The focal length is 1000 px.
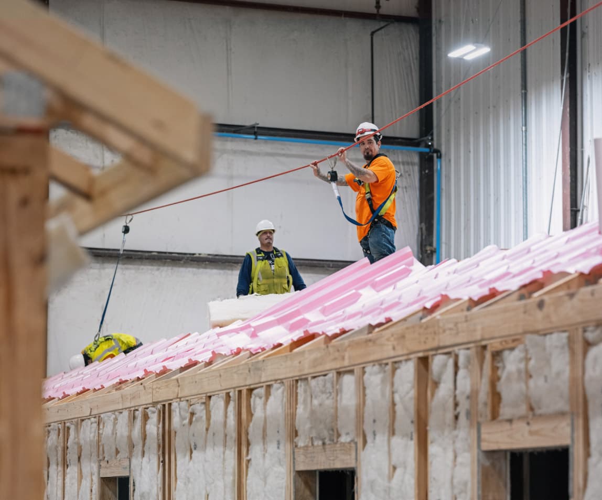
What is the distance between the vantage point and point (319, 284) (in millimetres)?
11117

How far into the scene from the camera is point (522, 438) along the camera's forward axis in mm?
5445

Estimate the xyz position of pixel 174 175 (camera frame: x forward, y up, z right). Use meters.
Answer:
(3.46, 0.26, -0.44)

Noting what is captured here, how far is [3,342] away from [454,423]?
3.40 metres

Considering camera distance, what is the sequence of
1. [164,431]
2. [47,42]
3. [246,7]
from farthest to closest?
[246,7]
[164,431]
[47,42]

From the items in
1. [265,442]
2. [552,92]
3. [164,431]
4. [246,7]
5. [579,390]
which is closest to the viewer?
[579,390]

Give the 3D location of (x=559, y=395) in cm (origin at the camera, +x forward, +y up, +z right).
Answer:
(525, -77, 136)

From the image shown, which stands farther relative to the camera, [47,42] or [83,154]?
[83,154]

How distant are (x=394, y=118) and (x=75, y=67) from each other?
17920 millimetres

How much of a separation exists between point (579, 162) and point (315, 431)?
1009cm

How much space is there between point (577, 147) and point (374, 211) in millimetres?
6479

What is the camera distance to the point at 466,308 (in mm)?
6363

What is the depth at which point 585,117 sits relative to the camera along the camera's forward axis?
16.0 meters

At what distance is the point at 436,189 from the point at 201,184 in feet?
15.9

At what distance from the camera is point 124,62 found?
3.36 metres

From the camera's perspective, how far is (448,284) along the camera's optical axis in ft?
24.5

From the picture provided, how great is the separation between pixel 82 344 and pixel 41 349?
15736 mm

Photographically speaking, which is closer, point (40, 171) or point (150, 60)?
point (40, 171)

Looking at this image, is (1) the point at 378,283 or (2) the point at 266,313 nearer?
(1) the point at 378,283

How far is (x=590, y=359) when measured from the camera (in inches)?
199

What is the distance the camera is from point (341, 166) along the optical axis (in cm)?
2033

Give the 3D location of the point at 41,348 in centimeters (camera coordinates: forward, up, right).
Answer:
(343, -34, -89)

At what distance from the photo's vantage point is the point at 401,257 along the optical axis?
32.2 ft
